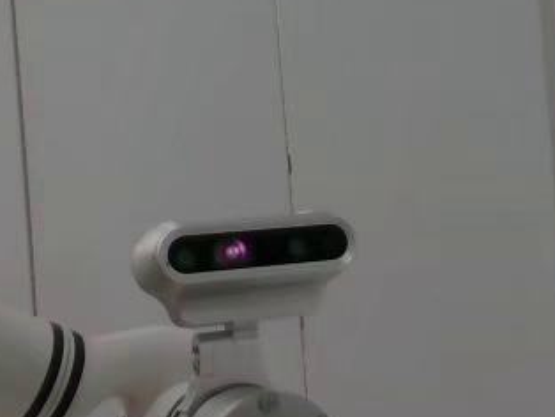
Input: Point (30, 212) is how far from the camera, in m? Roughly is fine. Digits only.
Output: 1.33
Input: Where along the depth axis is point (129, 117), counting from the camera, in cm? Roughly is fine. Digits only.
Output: 131
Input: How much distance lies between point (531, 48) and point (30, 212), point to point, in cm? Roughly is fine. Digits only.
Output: 64
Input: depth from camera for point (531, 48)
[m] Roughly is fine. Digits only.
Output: 1.27
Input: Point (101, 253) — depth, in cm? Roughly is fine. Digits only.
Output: 133
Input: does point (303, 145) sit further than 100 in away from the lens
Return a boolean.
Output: False
